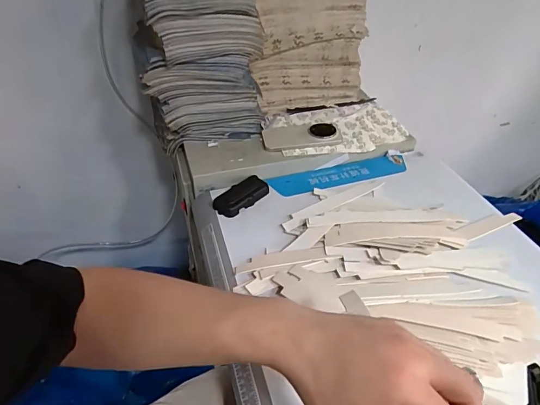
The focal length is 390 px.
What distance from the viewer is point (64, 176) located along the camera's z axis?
1229 millimetres

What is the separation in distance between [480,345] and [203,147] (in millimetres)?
561

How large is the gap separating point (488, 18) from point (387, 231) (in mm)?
934

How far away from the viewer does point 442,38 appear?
3.752 feet

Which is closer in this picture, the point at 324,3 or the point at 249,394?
the point at 249,394

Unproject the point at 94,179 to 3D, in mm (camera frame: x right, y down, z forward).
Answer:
(-549, -73, 1213)

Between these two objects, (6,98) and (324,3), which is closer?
(324,3)

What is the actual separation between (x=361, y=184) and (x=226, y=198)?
25.7 centimetres

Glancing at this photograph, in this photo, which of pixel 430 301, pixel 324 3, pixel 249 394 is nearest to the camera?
pixel 249 394

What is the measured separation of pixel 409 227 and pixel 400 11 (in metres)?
0.645

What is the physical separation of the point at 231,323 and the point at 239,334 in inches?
0.42

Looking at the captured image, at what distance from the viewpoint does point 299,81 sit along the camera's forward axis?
860 millimetres

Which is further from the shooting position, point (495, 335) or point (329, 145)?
point (329, 145)

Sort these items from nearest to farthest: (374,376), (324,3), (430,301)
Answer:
(374,376) → (430,301) → (324,3)

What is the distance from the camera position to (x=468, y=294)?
545 mm

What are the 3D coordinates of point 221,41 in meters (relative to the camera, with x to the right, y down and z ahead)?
(-0.087, -0.287, 0.689)

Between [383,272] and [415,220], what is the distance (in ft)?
0.437

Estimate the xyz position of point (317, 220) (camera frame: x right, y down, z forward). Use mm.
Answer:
(79, 29, 643)

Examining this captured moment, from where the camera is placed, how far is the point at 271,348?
29.4 cm

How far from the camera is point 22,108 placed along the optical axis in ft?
3.544

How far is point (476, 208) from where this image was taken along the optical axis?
0.696 metres

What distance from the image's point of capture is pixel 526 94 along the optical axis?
4.551ft

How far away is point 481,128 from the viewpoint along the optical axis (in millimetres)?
1469
